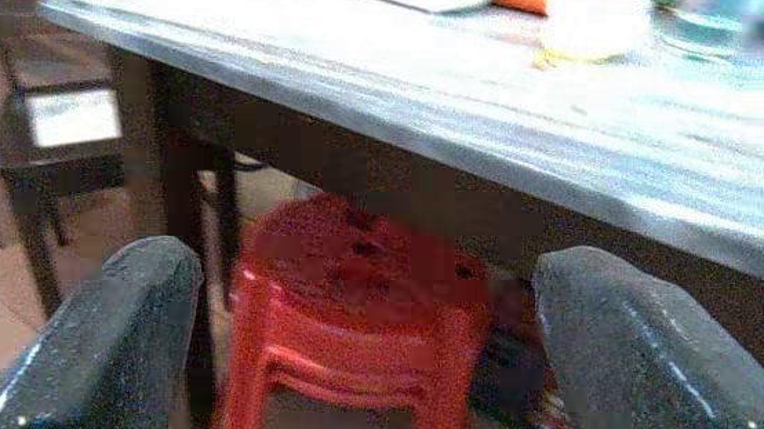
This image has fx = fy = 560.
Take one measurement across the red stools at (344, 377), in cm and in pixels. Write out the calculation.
Actual size: about 27.2 cm
Edges: (230, 359), (466, 398)
Size in pixels = sqrt((466 - 230)^2 + (398 - 359)^2) = 239 px
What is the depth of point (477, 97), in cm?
37.1
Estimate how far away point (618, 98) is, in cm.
38.8
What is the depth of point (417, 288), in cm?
62.0
